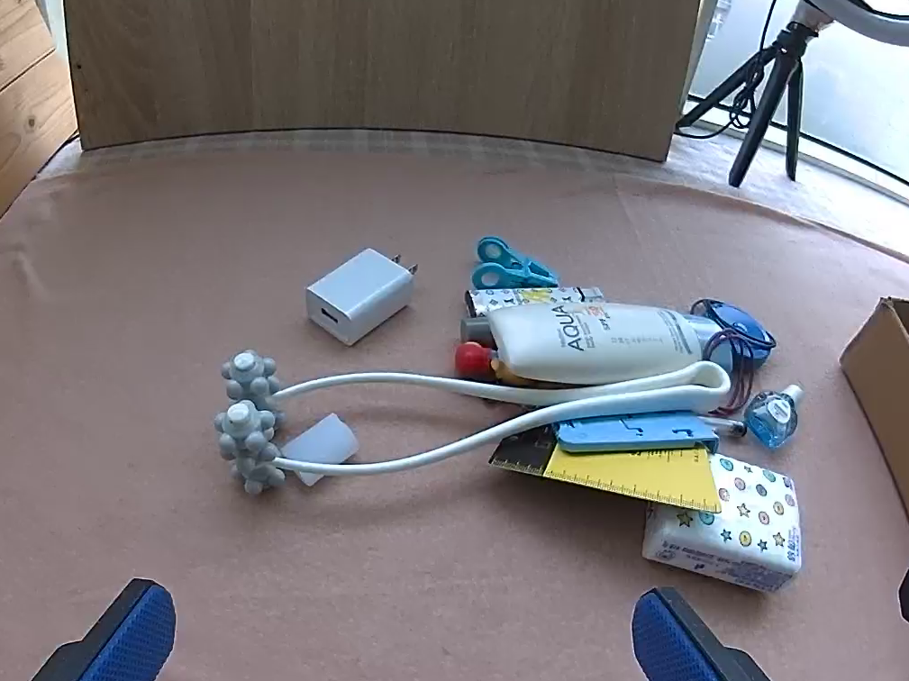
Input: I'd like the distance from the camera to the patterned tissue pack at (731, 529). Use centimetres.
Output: 20.0 centimetres
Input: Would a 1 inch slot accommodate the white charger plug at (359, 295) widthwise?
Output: no
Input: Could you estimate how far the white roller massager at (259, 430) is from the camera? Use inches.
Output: 8.0 inches
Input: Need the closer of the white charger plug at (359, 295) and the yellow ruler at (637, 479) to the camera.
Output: the yellow ruler
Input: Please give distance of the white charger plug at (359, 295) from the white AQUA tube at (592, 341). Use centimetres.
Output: 11.2 centimetres
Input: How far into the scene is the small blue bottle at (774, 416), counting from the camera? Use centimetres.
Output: 24.9 centimetres
